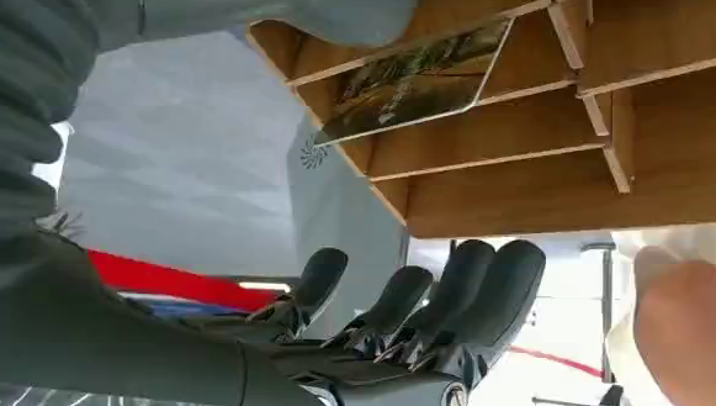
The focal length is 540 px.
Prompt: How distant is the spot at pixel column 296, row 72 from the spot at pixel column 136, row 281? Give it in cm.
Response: 73.1cm

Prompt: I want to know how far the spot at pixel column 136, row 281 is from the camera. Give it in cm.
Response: 82.0cm from the camera.

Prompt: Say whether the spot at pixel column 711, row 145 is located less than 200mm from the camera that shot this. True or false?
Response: true

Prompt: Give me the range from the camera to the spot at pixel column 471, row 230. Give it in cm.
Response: That's 19.5cm.

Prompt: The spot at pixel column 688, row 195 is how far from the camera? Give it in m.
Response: 0.150m from the camera.

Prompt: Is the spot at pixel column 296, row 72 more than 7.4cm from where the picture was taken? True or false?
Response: true

